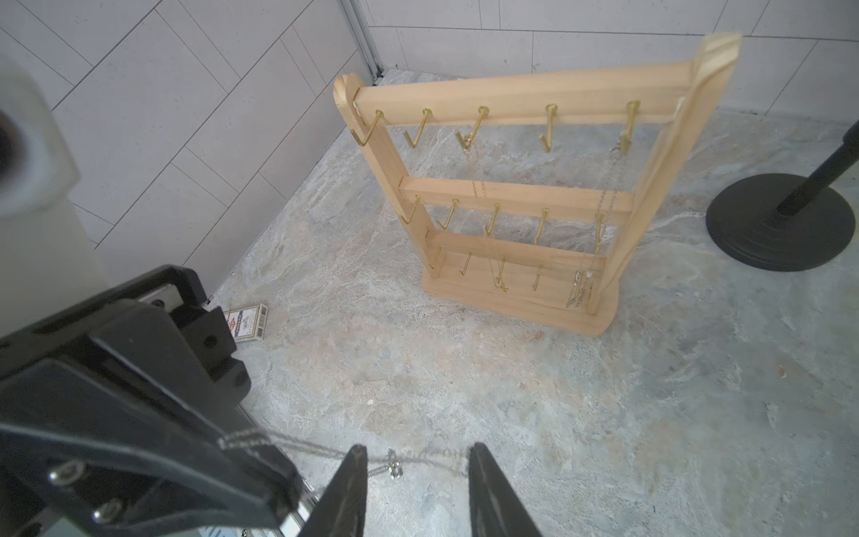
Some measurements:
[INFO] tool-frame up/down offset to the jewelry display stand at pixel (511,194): 3.6 cm up
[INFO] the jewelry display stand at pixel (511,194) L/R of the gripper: Right
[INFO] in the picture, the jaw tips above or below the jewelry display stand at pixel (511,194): Below
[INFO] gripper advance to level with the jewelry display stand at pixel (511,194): 20.3 cm
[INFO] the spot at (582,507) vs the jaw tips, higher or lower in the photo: Lower
